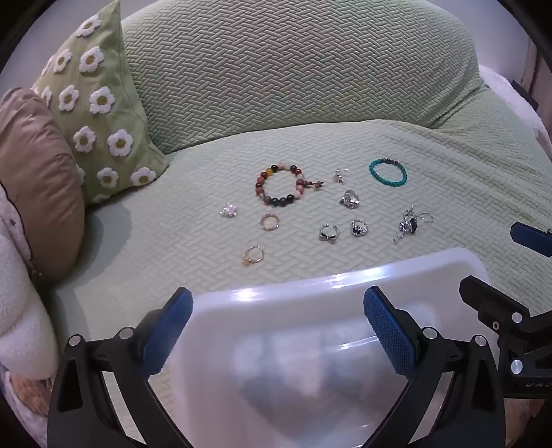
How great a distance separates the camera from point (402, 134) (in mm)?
321

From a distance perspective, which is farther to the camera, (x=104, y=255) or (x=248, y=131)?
(x=248, y=131)

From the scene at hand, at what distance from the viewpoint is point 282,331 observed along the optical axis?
0.192 m

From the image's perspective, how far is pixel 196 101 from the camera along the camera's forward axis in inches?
12.44

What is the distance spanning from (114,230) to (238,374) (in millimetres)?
291

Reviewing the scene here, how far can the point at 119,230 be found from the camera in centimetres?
28.3

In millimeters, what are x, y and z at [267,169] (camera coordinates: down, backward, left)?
(-89, -296, 10)

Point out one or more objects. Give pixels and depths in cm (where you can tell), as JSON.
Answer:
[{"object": "multicoloured bead bracelet", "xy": [281, 186]}, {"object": "green woven bedspread", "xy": [173, 262], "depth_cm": 24.3}, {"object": "translucent white plastic box", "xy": [345, 286], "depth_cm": 15.1}]

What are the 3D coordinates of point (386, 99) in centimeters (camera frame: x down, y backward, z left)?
(-26.0, -32.0, -22.1)

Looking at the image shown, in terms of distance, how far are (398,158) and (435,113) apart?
21.0 cm

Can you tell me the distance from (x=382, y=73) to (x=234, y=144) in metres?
0.316

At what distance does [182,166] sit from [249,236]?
0.659 feet

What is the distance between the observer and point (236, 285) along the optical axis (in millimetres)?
221

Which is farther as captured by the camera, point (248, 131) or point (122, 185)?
point (248, 131)

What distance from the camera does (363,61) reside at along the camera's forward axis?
10.61 inches

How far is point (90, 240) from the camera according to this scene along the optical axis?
0.919ft

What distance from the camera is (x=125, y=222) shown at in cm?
28.9

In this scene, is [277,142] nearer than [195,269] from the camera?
No
